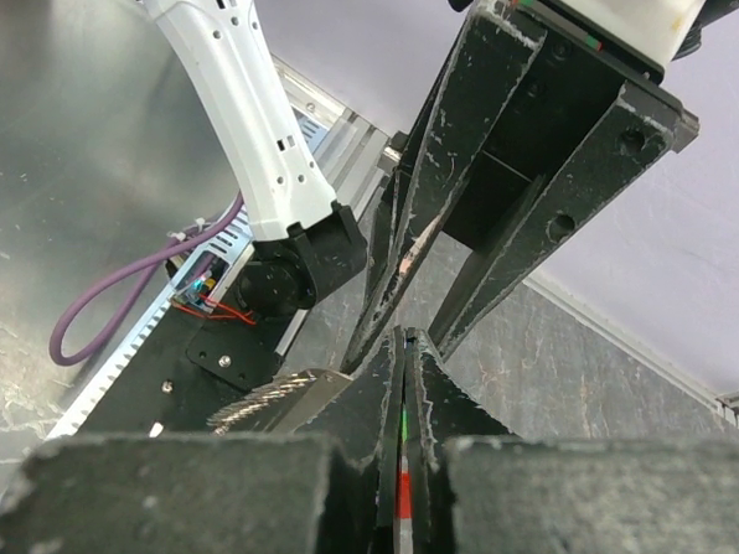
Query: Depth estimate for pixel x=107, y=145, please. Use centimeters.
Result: roughly 55.3 centimeters
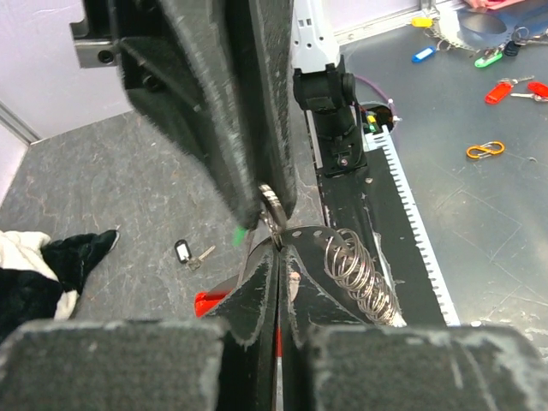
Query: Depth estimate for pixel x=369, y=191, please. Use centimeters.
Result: roughly 55.4 centimeters
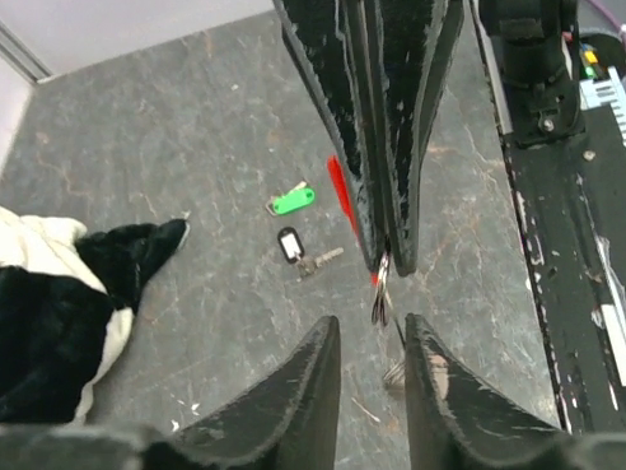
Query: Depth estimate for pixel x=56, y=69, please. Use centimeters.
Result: roughly 101.0 centimeters
